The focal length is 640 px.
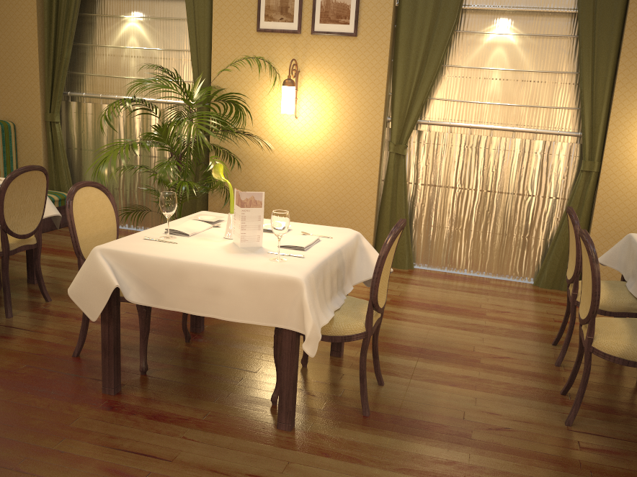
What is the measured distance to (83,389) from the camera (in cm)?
319

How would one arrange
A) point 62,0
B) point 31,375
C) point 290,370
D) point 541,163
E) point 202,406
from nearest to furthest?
1. point 290,370
2. point 202,406
3. point 31,375
4. point 541,163
5. point 62,0

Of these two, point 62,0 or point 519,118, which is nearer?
point 519,118

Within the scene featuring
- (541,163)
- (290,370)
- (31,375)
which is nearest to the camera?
(290,370)

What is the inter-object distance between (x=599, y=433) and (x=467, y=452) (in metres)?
0.74

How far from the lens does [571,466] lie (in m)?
2.76

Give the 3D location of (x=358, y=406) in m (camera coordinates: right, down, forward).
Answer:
(0.20, 0.85, 3.18)

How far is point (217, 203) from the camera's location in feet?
20.4

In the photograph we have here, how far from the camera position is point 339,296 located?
326 cm

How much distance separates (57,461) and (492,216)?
4.20 metres

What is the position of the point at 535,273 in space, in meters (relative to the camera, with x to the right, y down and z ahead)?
(1.93, 0.32, 5.66)

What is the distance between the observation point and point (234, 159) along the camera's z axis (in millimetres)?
5848

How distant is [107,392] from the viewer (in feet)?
10.4

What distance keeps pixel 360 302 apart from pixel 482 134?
294 cm

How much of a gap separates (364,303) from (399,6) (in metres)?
3.20

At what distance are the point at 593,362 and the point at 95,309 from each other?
2.94m

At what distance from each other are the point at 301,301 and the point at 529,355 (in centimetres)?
197

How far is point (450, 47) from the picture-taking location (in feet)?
18.2

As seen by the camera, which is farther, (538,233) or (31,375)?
(538,233)

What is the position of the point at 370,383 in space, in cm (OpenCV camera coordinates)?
(28, 79, 345)

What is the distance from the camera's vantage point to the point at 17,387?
10.4 feet

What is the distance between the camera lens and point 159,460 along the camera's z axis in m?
2.63

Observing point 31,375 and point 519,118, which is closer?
point 31,375
